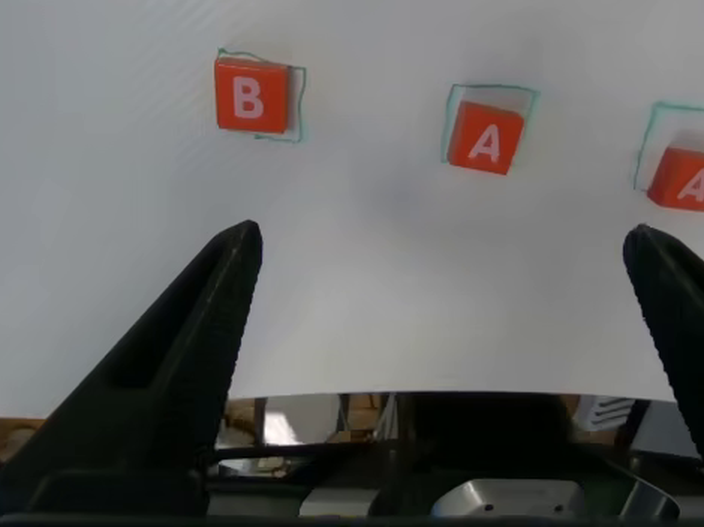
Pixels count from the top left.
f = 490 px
how far away is the orange-red block seen at (x=252, y=87) from the camera in this shot
A. 213 millimetres B. 422 millimetres
A.
How wide must the gripper open to fit around the orange-red block seen at (x=252, y=87)?
A. 16 millimetres B. 31 millimetres
B.
